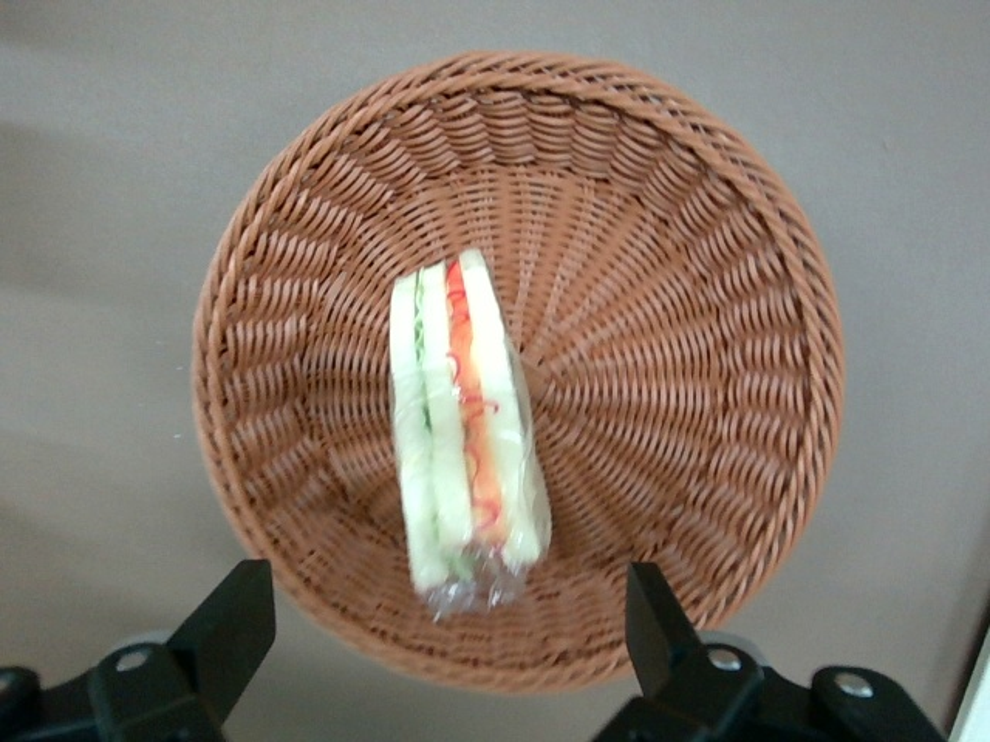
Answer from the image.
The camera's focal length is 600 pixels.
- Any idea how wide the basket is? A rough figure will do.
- 29 cm.
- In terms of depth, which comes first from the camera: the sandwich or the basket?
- The sandwich.
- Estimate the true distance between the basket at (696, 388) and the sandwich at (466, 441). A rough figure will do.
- 14 cm.
